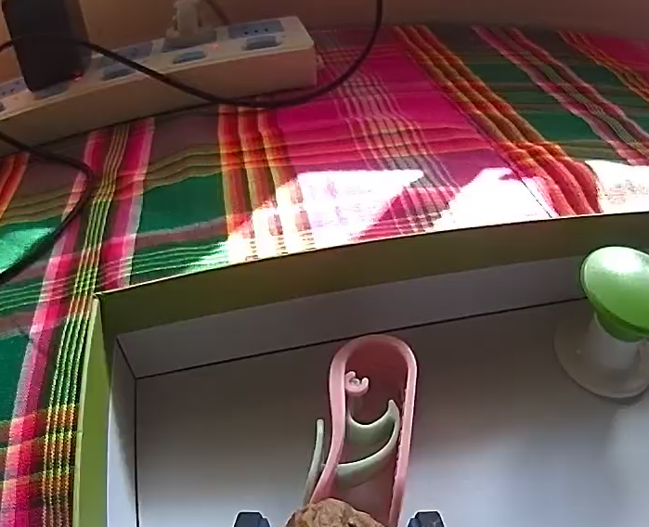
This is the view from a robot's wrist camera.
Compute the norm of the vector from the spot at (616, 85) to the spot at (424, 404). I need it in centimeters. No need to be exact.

roughly 31 cm

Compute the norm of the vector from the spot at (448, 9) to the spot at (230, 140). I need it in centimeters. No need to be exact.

roughly 26 cm

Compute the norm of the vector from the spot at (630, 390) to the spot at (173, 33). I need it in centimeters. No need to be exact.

roughly 31 cm

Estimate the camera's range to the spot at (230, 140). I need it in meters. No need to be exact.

Its depth is about 0.27 m.

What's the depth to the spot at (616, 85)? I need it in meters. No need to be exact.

About 0.34 m.

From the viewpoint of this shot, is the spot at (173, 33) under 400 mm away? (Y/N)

Y

